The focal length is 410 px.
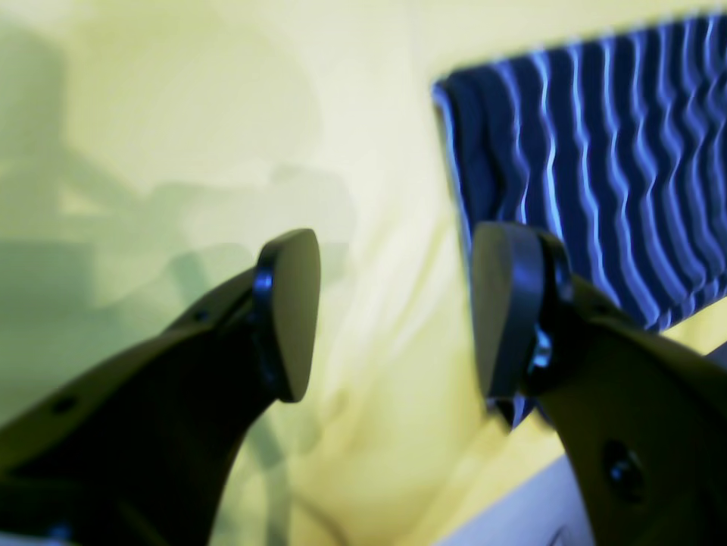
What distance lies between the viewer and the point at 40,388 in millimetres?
157

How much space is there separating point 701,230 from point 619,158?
111 millimetres

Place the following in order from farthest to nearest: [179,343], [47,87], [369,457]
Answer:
[369,457] → [47,87] → [179,343]

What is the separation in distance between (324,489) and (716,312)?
1.141 feet

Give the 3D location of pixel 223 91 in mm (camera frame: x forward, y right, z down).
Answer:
(169, -54, -71)

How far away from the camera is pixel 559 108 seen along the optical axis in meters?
0.223

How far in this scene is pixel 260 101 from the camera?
6.86 inches

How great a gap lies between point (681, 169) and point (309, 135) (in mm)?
262

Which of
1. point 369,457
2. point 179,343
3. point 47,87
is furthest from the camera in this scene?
point 369,457

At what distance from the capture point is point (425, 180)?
0.204 meters

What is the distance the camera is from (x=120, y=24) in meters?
0.155

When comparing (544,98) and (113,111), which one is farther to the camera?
(544,98)

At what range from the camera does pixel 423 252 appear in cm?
20.7

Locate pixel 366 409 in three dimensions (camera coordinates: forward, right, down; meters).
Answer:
(0.207, 0.002, 0.068)

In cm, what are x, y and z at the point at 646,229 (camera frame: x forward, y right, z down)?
(26.6, 19.6, -3.0)

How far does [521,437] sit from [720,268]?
223 mm

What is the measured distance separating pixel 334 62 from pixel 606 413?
0.173 m

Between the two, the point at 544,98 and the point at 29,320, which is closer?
the point at 29,320

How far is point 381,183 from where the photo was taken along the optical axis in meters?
0.197

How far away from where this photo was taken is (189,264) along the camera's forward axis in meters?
0.171

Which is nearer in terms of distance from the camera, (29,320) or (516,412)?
(29,320)

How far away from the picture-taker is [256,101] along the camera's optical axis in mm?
174

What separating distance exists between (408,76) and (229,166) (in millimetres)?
94
